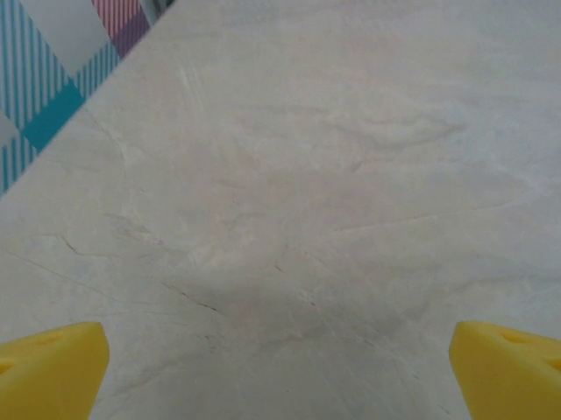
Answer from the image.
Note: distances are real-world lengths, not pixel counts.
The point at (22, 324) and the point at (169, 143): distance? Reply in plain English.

In the real scene, the point at (22, 324) and the point at (169, 143) are separated by 0.153 metres, point to point.

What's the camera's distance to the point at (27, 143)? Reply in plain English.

Looking through the camera, the point at (27, 143) is about 0.339 metres away.

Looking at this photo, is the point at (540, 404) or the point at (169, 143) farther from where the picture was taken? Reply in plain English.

Between the point at (540, 404) and the point at (169, 143), the one lying at greater depth is the point at (169, 143).

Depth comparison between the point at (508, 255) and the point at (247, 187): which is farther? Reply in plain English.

Given the point at (508, 255) and the point at (247, 187), the farther one from the lens is the point at (247, 187).

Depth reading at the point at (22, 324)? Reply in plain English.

The scene depth at the point at (22, 324) is 0.192 metres.

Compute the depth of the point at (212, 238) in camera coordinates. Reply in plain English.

The point at (212, 238) has a depth from the camera of 0.210 metres.

